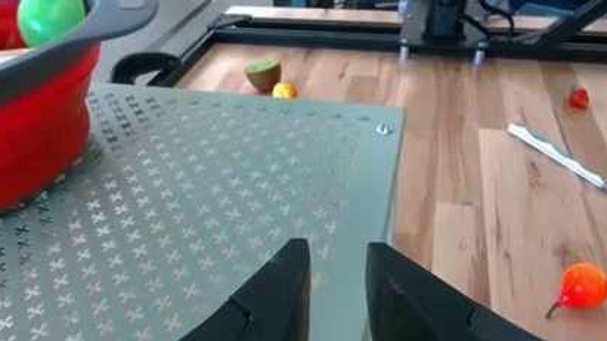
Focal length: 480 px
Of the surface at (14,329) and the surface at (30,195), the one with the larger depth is the surface at (30,195).
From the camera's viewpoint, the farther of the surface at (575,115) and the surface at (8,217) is the surface at (575,115).
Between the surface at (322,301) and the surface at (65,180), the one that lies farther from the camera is the surface at (65,180).
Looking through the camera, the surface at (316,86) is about twenty-six inches away.
